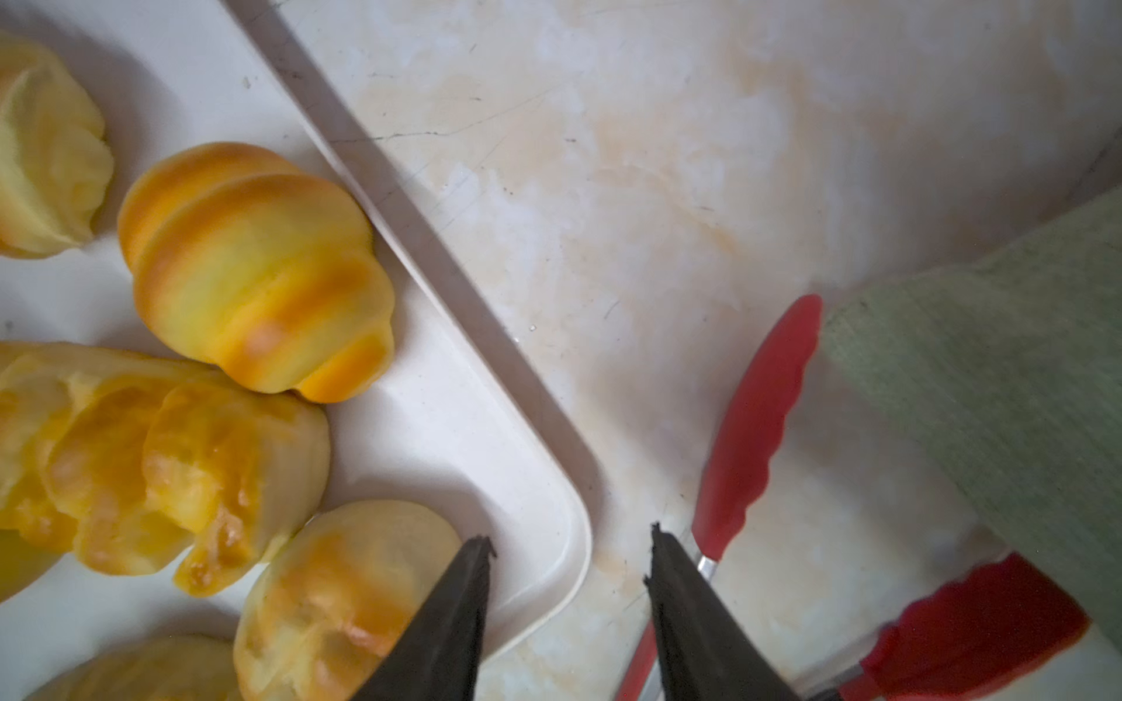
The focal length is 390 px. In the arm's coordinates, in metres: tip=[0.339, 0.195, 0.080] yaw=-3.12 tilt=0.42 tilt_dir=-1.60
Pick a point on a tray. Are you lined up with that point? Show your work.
Tray: at (438, 441)
Going straight down, the gripper lands at: (563, 472)
Gap right in the image ≈ -0.052 m
Gap up in the image ≈ 0.010 m
Image right, in the arm's axes = (cos(yaw), sin(yaw)) = (cos(-3.12), sin(-3.12)) = (-1.000, -0.022)
Image up, in the arm's axes = (-sin(yaw), cos(yaw)) = (0.022, -1.000)
Move = gap right · image right + gap up · image up = -0.052 · (-1.000, -0.022) + 0.010 · (0.022, -1.000) = (0.052, -0.009) m
Target = tip + move = (0.339, 0.195) + (0.052, -0.009) = (0.391, 0.186) m
Distance to move = √(0.052² + (-0.009)²) = 0.053 m
Lined up (within 0.02 m)? 0.053 ≥ 0.02, so no
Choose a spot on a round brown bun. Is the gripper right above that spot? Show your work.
Round brown bun: at (345, 585)
Going straight down, the gripper lands at: (563, 472)
Gap right in the image ≈ -0.073 m
Gap up in the image ≈ -0.026 m
Image right, in the arm's axes = (cos(yaw), sin(yaw)) = (cos(-3.12), sin(-3.12)) = (-1.000, -0.022)
Image up, in the arm's axes = (-sin(yaw), cos(yaw)) = (0.022, -1.000)
Move = gap right · image right + gap up · image up = -0.073 · (-1.000, -0.022) + (-0.026) · (0.022, -1.000) = (0.072, 0.028) m
Target = tip + move = (0.339, 0.195) + (0.072, 0.028) = (0.411, 0.223) m
Distance to move = √(0.072² + 0.028²) = 0.077 m
Lined up (within 0.02 m)? 0.077 ≥ 0.02, so no
